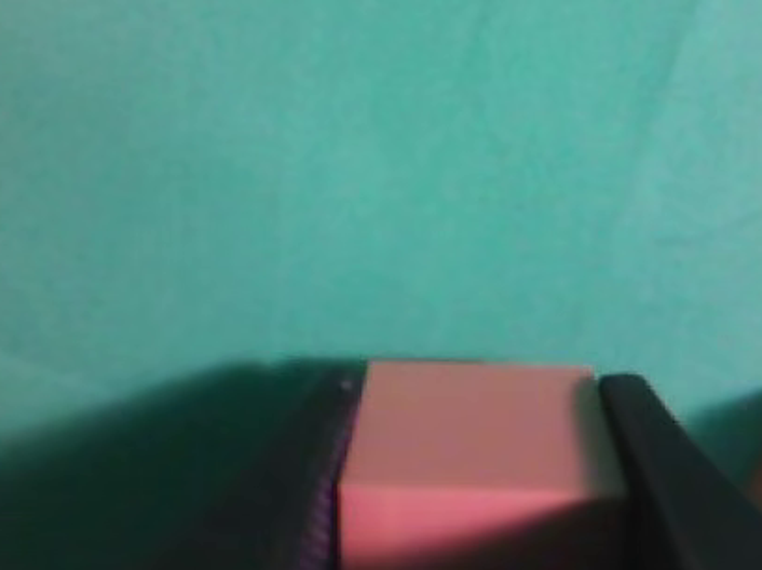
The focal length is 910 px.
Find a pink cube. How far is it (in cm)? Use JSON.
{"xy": [481, 488], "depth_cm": 9.3}
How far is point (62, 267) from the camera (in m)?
0.138
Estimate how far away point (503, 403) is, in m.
0.114
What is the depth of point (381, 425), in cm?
10.7
